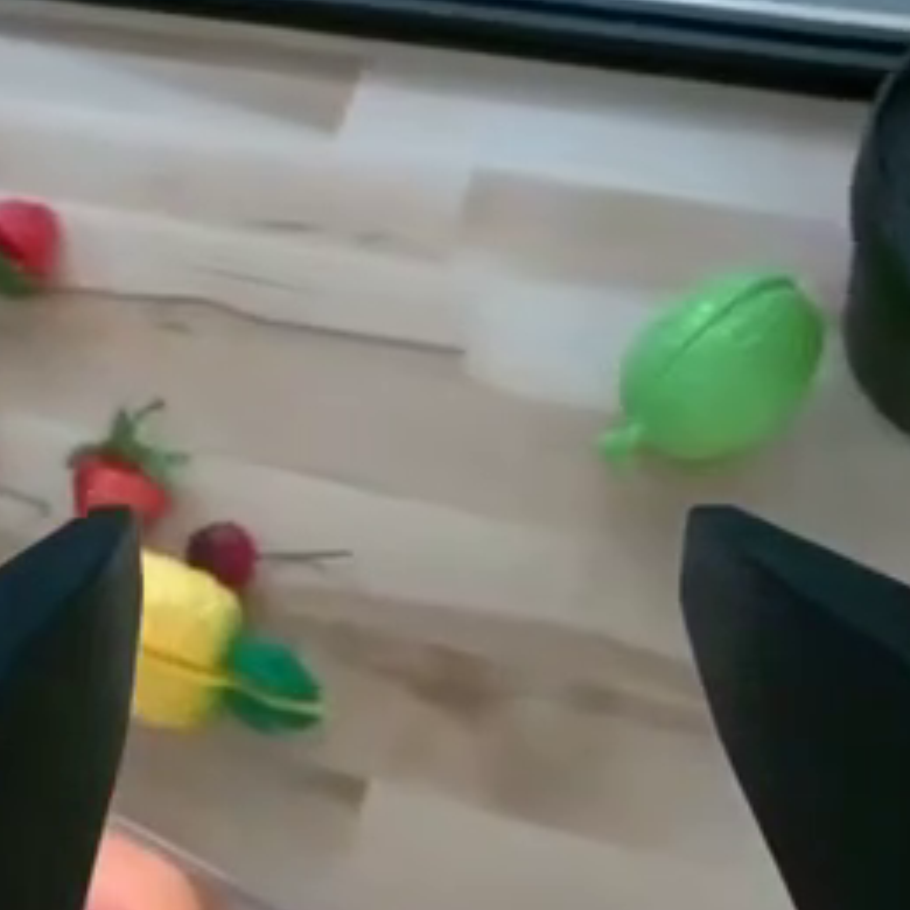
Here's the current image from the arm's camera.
Question: How far away does the green toy at pixel (715, 376) sit from the point where this was shot? Measure in cm. Use a full sentence.
Answer: From the look of it, the green toy at pixel (715, 376) is 33.6 cm from the camera.

Question: Can I get the width of the green toy at pixel (715, 376)? Measure in cm. Use a full sentence.
Answer: Width-wise, the green toy at pixel (715, 376) comes in at 5.6 cm.

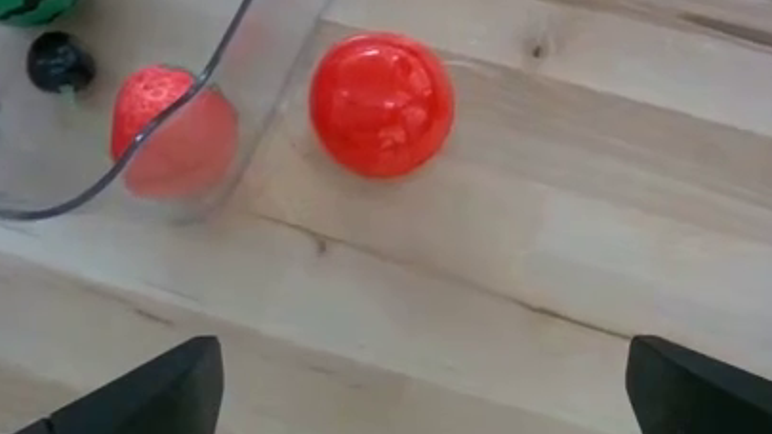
Question: How far away does the glossy red ball-shaped toy fruit at pixel (380, 84) sit from the point where this was shot? Measure in cm. Use a full sentence.
Answer: From the look of it, the glossy red ball-shaped toy fruit at pixel (380, 84) is 22.1 cm from the camera.

Question: Can I get the width of the glossy red ball-shaped toy fruit at pixel (380, 84)? Measure in cm. Use a full sentence.
Answer: Width-wise, the glossy red ball-shaped toy fruit at pixel (380, 84) comes in at 5.2 cm.

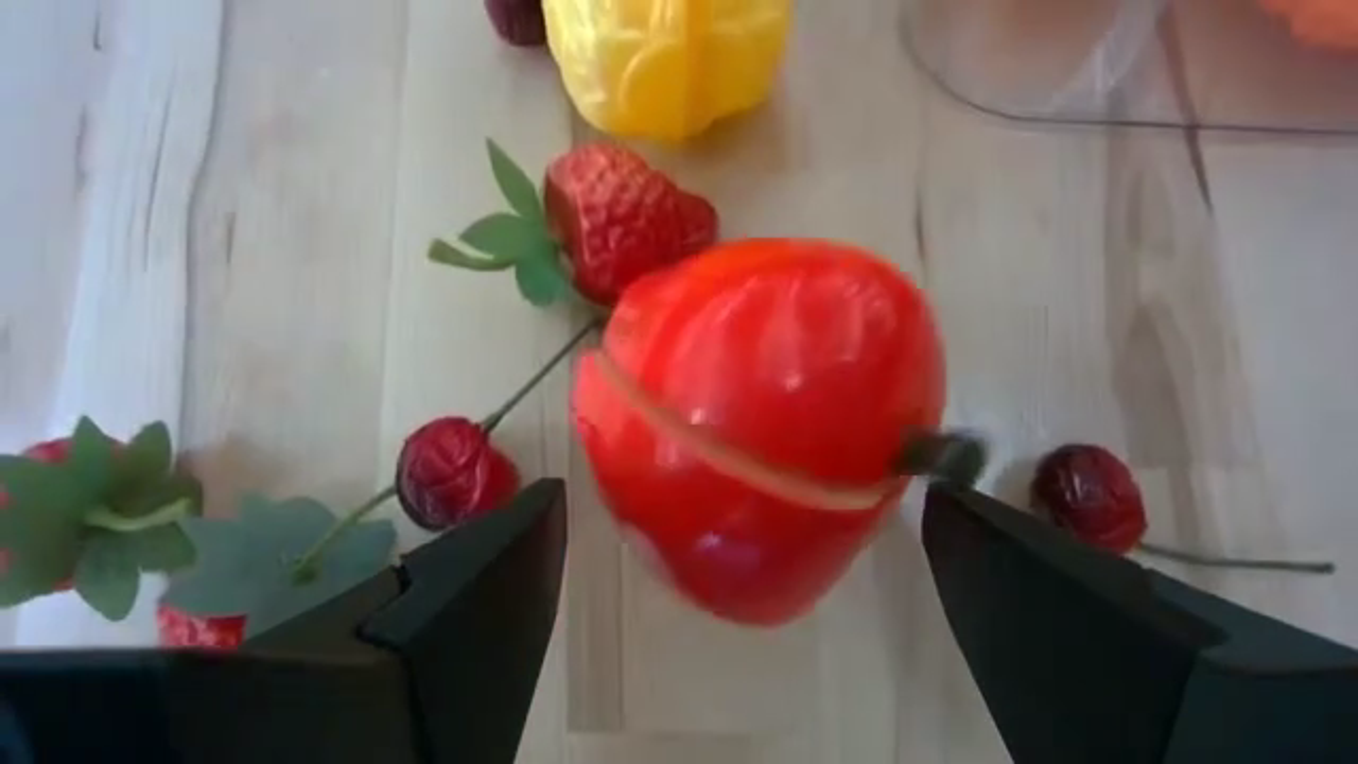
Question: How far away does the red fruit at pixel (455, 476) sit from the point where this was shot? Measure in cm. Use a full sentence.
Answer: From the look of it, the red fruit at pixel (455, 476) is 13.1 cm from the camera.

